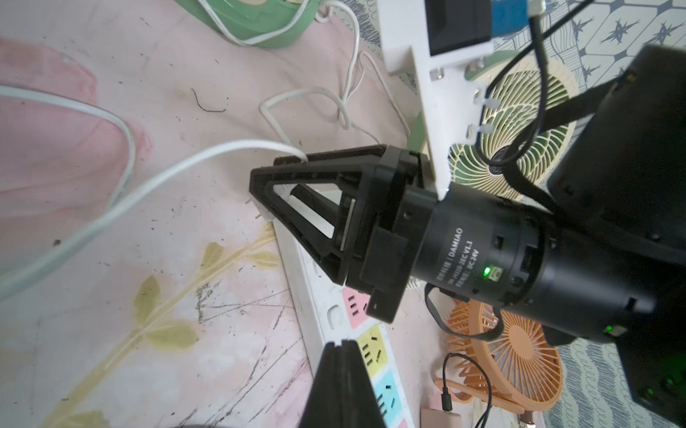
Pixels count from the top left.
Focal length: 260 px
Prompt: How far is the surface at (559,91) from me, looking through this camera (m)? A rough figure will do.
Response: 0.32 metres

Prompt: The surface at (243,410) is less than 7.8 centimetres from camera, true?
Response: No

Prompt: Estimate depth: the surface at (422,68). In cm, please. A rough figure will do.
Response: 10 centimetres

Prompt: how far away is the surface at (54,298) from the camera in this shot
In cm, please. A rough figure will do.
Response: 13 centimetres

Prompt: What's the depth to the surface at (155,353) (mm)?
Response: 157 millimetres

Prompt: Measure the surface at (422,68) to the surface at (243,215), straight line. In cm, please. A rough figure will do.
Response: 17 centimetres

